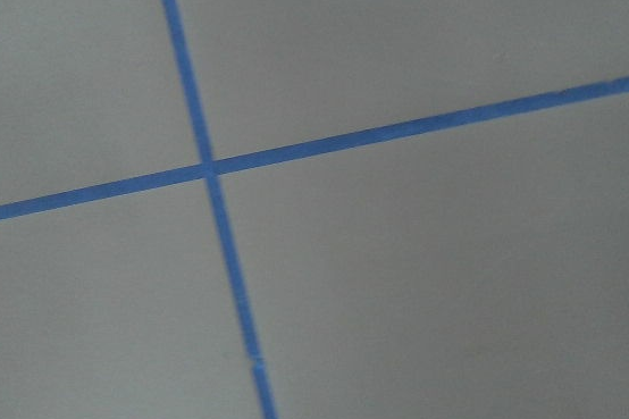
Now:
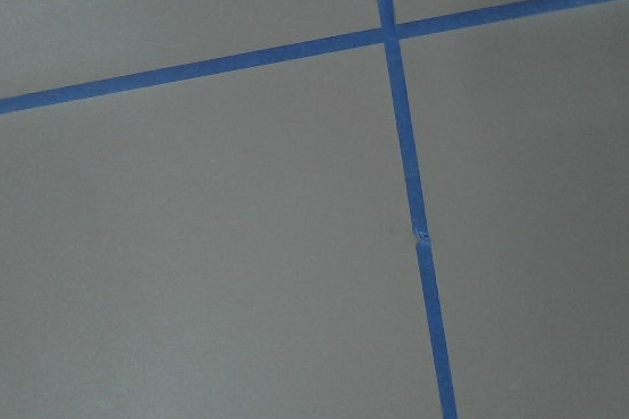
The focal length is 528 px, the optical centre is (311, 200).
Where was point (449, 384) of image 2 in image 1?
out of view
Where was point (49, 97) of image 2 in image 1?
out of view
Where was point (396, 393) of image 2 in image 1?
out of view
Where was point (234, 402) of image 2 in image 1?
out of view
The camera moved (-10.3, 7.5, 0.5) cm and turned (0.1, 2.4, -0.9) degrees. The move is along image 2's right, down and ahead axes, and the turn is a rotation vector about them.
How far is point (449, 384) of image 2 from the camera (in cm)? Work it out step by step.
Match in image 1: out of view, so can't triangulate
Depth ~ 35.9 cm
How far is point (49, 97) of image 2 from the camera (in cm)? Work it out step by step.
Match in image 1: out of view, so can't triangulate
Depth ~ 35.8 cm
